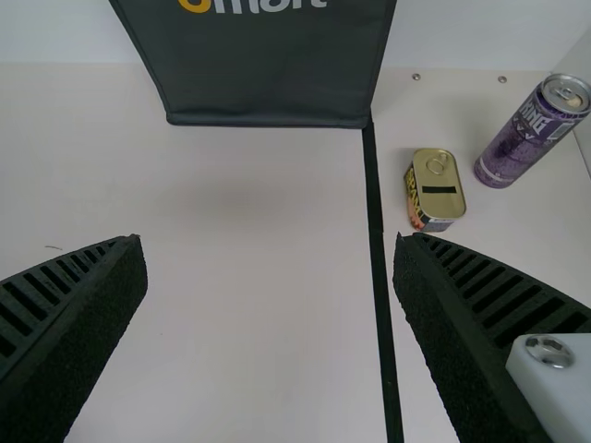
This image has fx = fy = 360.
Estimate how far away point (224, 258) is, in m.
0.452
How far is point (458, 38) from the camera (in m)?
0.546
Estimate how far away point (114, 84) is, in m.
0.570
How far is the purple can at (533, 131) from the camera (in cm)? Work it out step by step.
Physical span: about 5.9 cm
Opposite edges: (514, 112), (551, 149)
Span in pixels = sqrt((551 - 514)^2 + (149 - 112)^2) = 52 px
Distance = focal length * physical span / span in pixels = 360 * 5.9 / 52 = 40.8 cm
